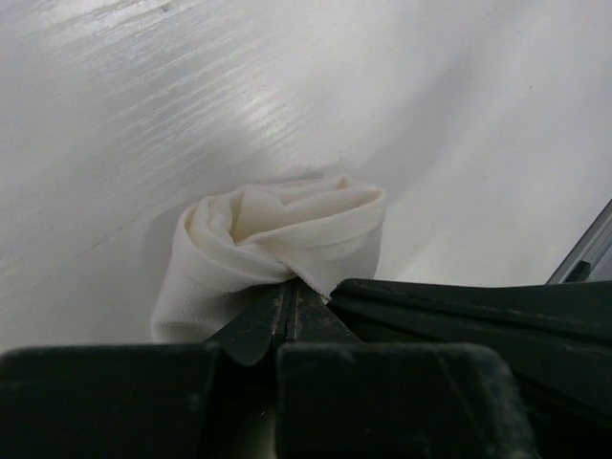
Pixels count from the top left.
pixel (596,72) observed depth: 0.30 metres
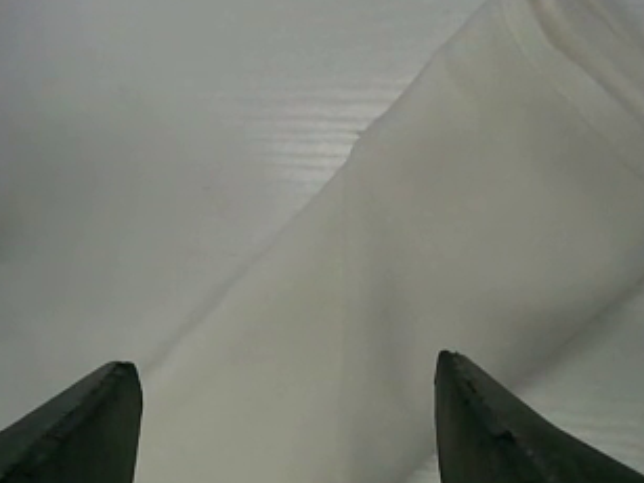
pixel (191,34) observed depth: 0.32 metres
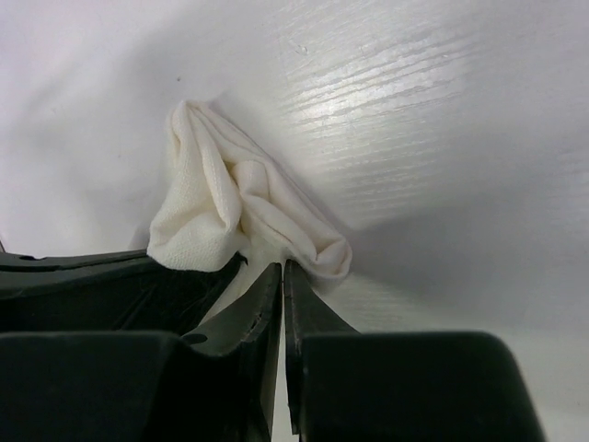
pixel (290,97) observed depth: 0.13 metres
